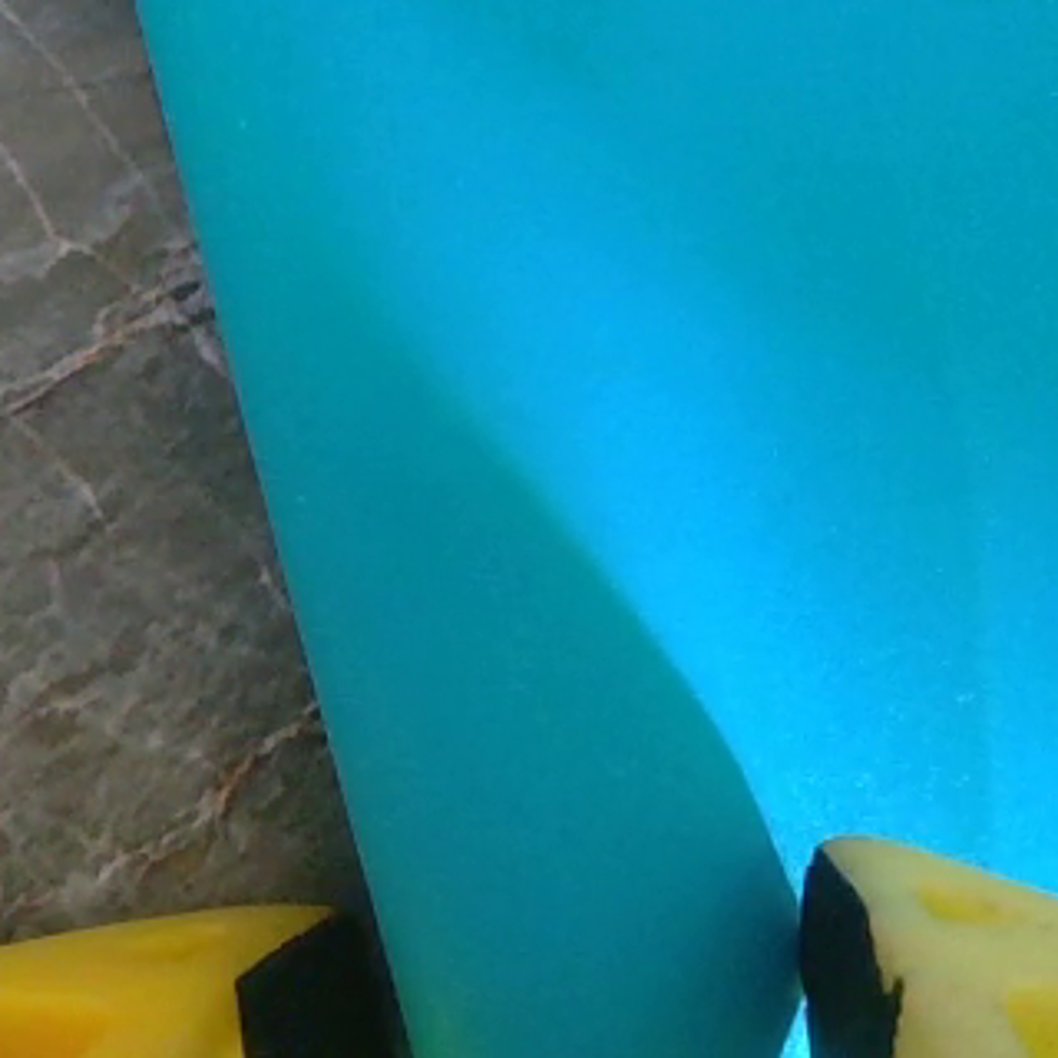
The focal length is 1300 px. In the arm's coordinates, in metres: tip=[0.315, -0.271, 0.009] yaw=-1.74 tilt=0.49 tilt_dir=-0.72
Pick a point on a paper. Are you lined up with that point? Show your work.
Paper: at (732, 233)
Spot straight below the gripper: (532, 914)
Error right in the image: about 0.015 m
Error up in the image: about 0.049 m
Image right, in the arm's axes = (cos(yaw), sin(yaw)) = (cos(-1.74), sin(-1.74)) = (-0.168, -0.986)
Image up, in the arm's axes = (-sin(yaw), cos(yaw)) = (0.986, -0.168)
Move = error right * image right + error up * image up = 0.015 * (-0.168, -0.986) + 0.049 * (0.986, -0.168) = (0.046, -0.023) m
Goal = tip + move = (0.315, -0.271) + (0.046, -0.023) = (0.361, -0.294) m
Distance to move = sqrt(0.046^2 + (-0.023)^2) = 0.051 m
Lined up (within 0.02 m)? 0.051 >= 0.02, so no
